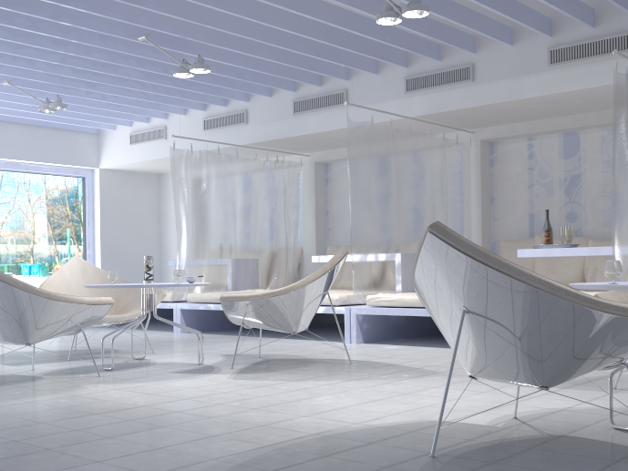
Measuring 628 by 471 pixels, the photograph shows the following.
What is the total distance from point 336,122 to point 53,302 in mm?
4265

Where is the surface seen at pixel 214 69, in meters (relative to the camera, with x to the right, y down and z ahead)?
(-0.92, -1.54, 7.58)

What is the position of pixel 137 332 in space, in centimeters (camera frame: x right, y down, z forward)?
(-179, 99, 817)

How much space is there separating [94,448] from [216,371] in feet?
7.01

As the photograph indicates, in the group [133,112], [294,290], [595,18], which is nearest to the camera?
[294,290]

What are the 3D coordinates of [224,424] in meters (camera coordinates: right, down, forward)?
(-0.35, 0.75, 3.16)

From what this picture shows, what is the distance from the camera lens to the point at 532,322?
2502mm

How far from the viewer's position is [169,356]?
19.0 ft

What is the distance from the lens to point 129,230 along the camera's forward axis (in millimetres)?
11038

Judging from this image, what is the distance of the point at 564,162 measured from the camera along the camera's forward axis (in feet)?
25.4

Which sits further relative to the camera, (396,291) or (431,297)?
(396,291)

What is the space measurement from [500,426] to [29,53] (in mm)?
5485

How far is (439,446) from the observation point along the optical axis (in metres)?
2.71

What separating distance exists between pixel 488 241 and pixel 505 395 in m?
4.52

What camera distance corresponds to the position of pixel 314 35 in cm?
651

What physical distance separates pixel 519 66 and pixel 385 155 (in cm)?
133

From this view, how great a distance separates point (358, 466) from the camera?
8.04 feet

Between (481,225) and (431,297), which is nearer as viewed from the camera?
(431,297)

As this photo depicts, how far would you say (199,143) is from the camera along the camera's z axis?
370 inches

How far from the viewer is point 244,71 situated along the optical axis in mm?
7870

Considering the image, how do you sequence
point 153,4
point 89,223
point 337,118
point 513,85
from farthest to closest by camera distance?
point 89,223
point 337,118
point 513,85
point 153,4

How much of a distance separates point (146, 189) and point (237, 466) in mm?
9154

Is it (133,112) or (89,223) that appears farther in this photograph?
(89,223)
